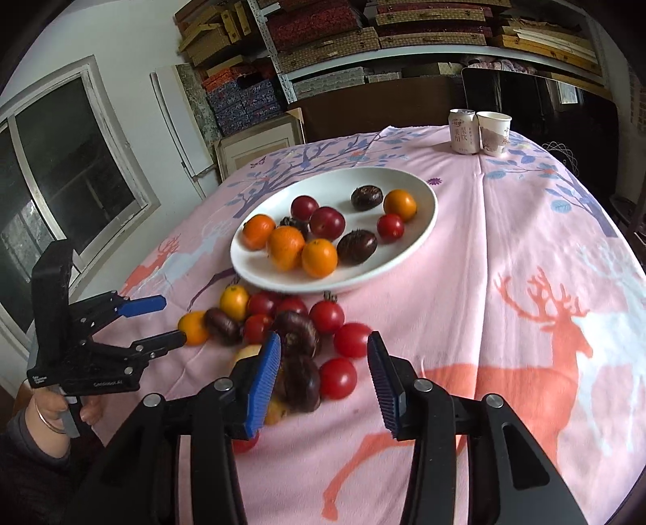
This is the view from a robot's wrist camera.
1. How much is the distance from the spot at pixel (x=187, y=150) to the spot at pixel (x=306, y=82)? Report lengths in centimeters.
85
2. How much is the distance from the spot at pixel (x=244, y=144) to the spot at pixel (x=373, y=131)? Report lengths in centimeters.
78
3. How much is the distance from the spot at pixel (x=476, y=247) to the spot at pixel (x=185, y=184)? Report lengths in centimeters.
161
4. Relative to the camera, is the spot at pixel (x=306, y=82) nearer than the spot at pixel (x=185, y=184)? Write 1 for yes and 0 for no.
1
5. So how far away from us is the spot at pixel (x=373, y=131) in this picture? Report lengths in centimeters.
111
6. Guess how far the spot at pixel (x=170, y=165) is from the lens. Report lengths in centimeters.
120
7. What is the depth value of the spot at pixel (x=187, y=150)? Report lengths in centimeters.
127
